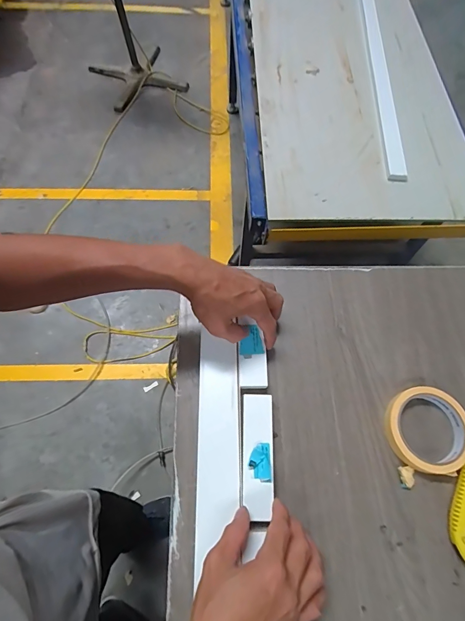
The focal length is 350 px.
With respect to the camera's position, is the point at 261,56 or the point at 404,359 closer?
the point at 404,359

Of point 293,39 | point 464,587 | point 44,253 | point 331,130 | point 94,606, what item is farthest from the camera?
point 293,39

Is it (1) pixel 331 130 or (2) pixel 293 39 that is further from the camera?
(2) pixel 293 39

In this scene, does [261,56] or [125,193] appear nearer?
[261,56]

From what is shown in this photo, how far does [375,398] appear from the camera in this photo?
45.4 centimetres

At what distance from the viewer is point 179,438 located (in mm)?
428

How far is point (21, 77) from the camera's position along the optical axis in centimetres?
208.9

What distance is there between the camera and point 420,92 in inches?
44.99

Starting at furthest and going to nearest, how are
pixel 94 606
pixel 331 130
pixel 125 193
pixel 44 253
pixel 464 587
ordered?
pixel 125 193
pixel 331 130
pixel 94 606
pixel 464 587
pixel 44 253

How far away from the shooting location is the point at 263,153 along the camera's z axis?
1.013 metres

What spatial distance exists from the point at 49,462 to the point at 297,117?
4.568 ft

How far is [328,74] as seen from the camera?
1153 millimetres

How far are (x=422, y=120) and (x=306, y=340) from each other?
1003mm

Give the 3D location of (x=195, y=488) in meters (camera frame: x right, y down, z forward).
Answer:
(-0.041, 0.202, 0.403)

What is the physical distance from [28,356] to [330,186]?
1.233m

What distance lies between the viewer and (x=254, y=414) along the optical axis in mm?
421

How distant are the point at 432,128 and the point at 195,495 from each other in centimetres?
120.3

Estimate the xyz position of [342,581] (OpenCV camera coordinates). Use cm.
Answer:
(11.5, 28.5, 37.2)

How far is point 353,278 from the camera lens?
517 millimetres

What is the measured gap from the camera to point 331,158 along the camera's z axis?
0.993 metres

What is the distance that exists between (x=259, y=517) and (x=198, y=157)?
1.787m

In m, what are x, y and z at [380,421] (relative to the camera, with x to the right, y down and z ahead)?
(0.186, 0.140, 0.443)

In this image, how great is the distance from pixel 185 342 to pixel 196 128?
5.837ft
